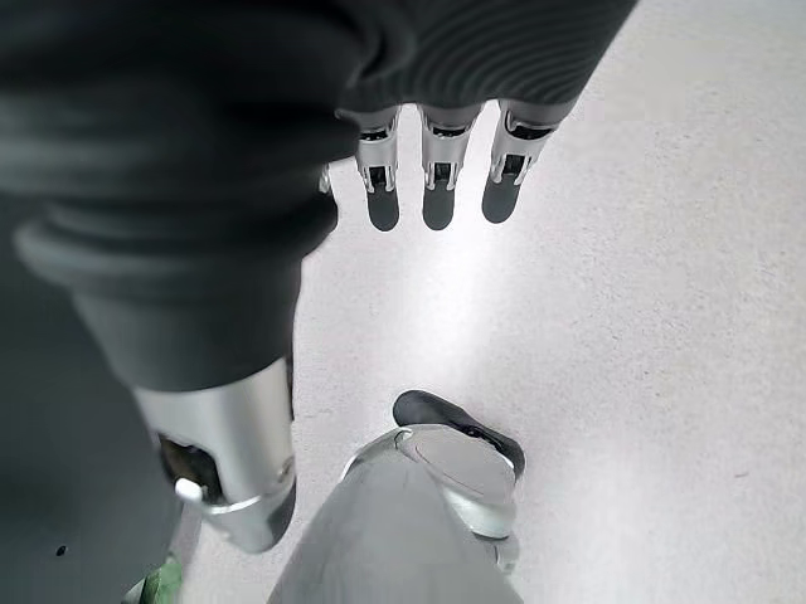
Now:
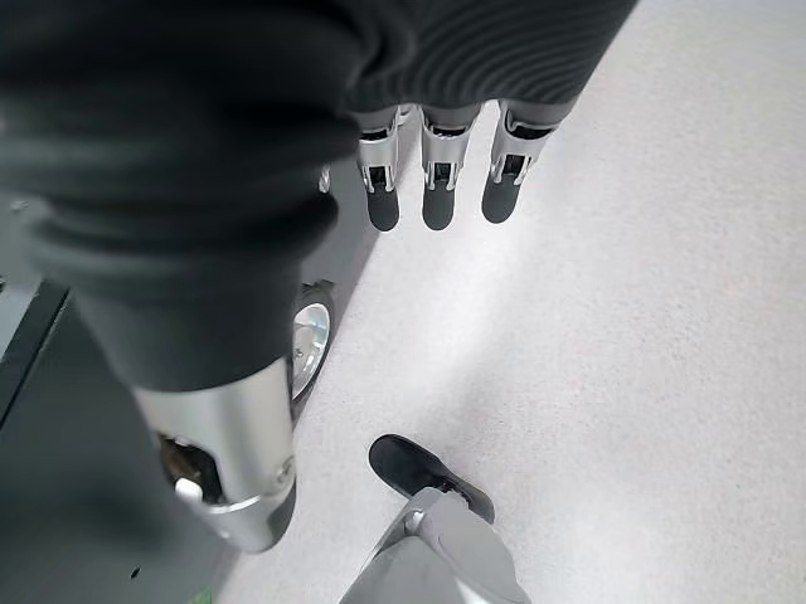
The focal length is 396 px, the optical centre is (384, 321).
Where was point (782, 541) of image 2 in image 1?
[712, 444]
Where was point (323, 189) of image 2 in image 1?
on the gripper
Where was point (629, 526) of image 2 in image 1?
[556, 450]
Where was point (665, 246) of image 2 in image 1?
[564, 171]
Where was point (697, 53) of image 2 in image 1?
out of view
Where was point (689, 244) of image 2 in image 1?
[588, 165]
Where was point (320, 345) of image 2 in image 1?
hidden
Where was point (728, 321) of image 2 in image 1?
[633, 235]
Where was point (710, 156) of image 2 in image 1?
[601, 73]
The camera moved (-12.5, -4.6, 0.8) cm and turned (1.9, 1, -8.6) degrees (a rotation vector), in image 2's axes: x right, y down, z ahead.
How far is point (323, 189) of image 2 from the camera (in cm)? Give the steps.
Same point in image 1: it moves with the camera, so can't triangulate
Depth by eye ≈ 6.8 cm
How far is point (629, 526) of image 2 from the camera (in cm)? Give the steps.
Same point in image 1: (556, 450)
Lens distortion: small
Without the rotation = (556, 450) rotated by (-1.9, -1, 8.6) degrees = (528, 488)
Parallax in x = 528 - 629 = -101 px
Pixels from centre = 528 - 384 = 144 px
Depth = (focal length * move right - pixels from centre * move ahead) / parallax = (396 * (-12.5) - 144 * 0.8) / (-101) = (-4950 - 115.2) / (-101) = -5065.2 / (-101) = 50.2 cm
